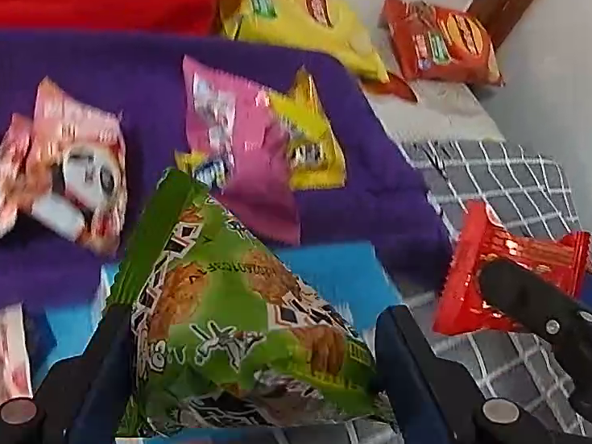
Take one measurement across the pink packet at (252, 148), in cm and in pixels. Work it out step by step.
True span ≈ 5.4 cm
Edges: (202, 155), (287, 144)
Apparent span = sqrt((287 - 202)^2 + (155 - 144)^2) = 86 px
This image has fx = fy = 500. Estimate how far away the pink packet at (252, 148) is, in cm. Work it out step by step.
Depth = focal length * true span / apparent span = 500 * 5.4 / 86 = 31.4 cm
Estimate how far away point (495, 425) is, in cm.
6.9
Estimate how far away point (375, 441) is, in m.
0.26
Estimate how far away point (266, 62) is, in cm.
42.5
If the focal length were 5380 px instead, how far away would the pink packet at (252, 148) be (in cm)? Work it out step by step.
Depth = focal length * true span / apparent span = 5380 * 5.4 / 86 = 337.8 cm
